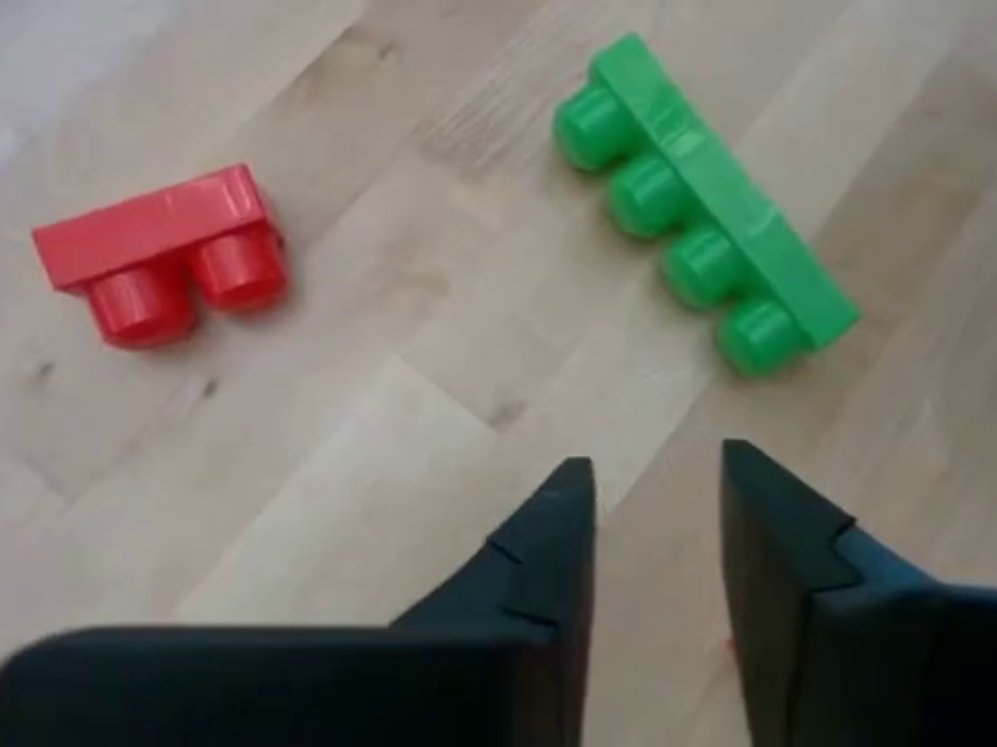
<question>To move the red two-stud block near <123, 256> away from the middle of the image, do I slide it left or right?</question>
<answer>left</answer>
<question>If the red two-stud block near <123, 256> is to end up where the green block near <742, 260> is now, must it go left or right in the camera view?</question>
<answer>right</answer>
